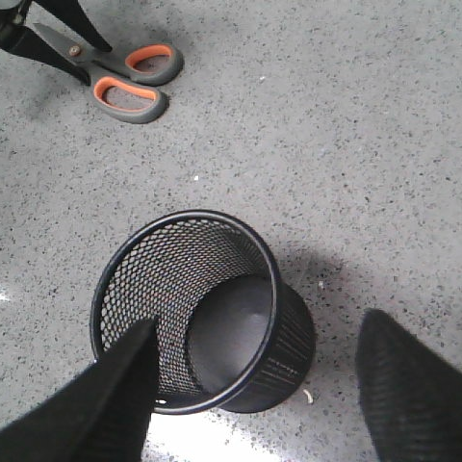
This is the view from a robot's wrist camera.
**Question:** Which side of the gripper, right or left, faces away from the scissors in the camera image?
**Answer:** right

**Question:** Does the scissors fall inside the right half of the frame?
**Answer:** no

